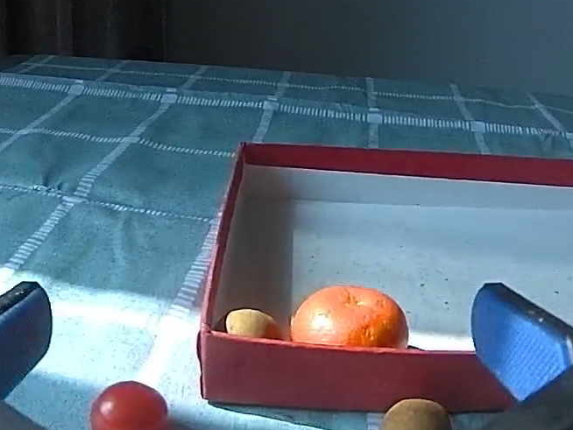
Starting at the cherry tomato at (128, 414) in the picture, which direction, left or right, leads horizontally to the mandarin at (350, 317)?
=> right
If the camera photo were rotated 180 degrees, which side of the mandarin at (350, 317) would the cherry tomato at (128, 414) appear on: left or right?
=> right
